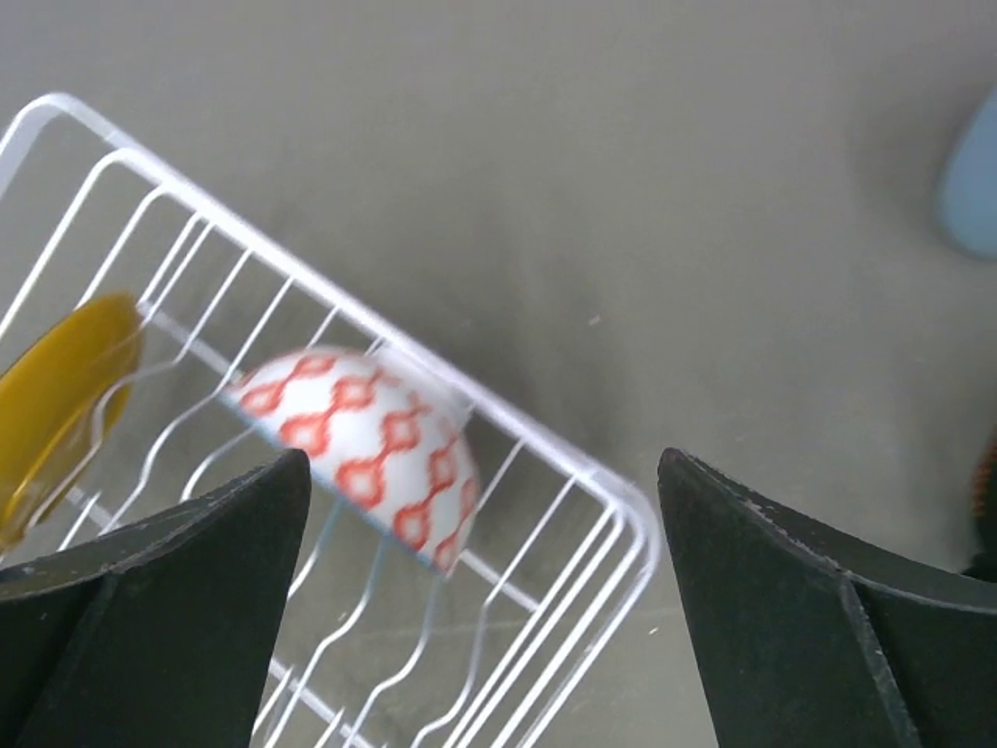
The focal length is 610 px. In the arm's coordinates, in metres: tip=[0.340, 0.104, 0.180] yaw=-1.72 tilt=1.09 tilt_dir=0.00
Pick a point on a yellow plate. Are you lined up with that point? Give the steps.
Yellow plate: pixel (56, 382)
Where the gripper would land if lowered straight down: (572, 482)
Error right in the picture ≈ -0.177 m
Error up in the picture ≈ 0.033 m
Picture right, in the arm's axes = (cos(yaw), sin(yaw)) = (cos(-1.72), sin(-1.72)) = (-0.149, -0.989)
Picture up, in the arm's axes = (-sin(yaw), cos(yaw)) = (0.989, -0.149)
Move = error right × picture right + error up × picture up = -0.177 × (-0.149, -0.989) + 0.033 × (0.989, -0.149) = (0.059, 0.170) m
Target = tip + move = (0.340, 0.104) + (0.059, 0.170) = (0.399, 0.274) m
Length of the move = √(0.059² + 0.170²) = 0.180 m
Lined up (within 0.02 m)? 0.180 ≥ 0.02, so no
